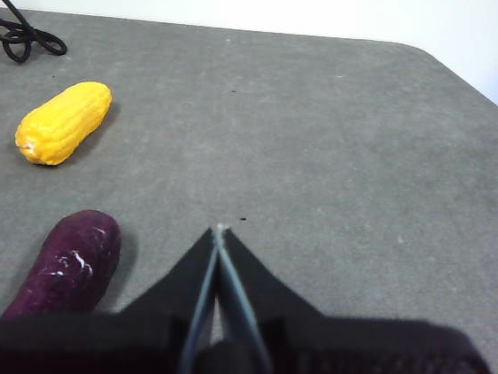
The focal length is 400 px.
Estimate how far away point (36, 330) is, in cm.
5.4
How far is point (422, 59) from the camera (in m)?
0.709
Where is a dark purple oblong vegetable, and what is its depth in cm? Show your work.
Location: (67, 280)
Edge pixels: (38, 257), (103, 294)
Span in pixels = √((103 − 38)² + (294 − 257)²) = 75 px
True span ≈ 4.1 cm
Distance from the camera = focal length × true span / span in pixels = 400 × 4.1 / 75 = 21.9 cm
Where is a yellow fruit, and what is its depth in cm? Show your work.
Location: (53, 129)
Edge pixels: (46, 101), (83, 138)
Span in pixels = √((83 − 46)² + (138 − 101)²) = 52 px
True span ≈ 4.5 cm
Distance from the camera = focal length × true span / span in pixels = 400 × 4.5 / 52 = 34.6 cm
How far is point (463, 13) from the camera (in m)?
0.726
